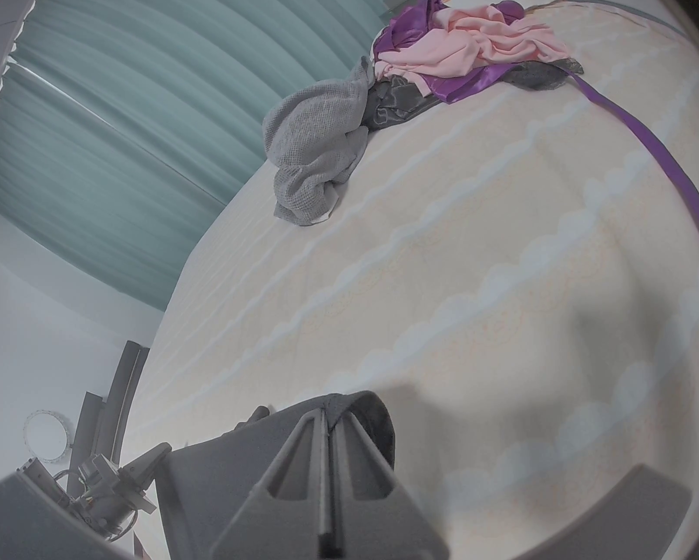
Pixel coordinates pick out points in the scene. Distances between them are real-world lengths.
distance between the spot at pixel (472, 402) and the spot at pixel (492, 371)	1.7 cm.
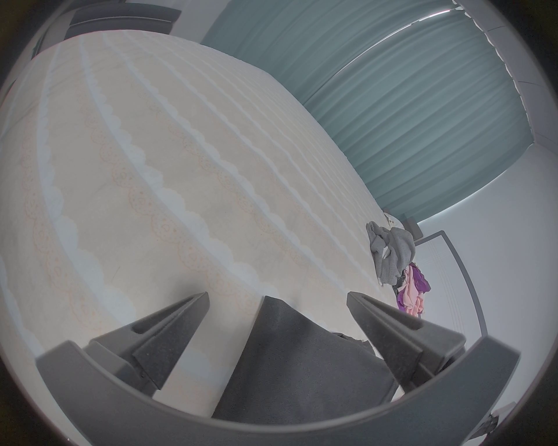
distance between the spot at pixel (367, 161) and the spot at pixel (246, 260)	155.3 cm.
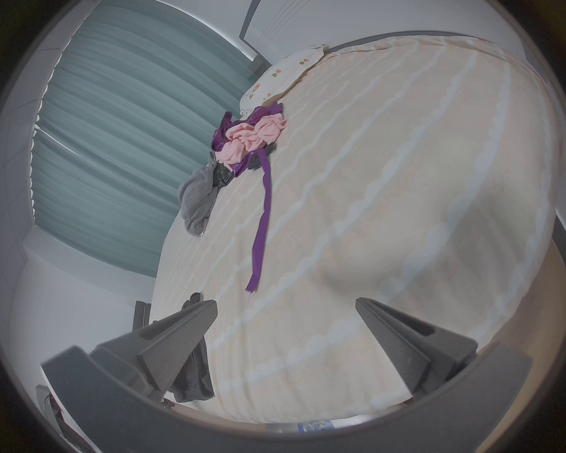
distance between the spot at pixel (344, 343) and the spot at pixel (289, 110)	51.9 cm.
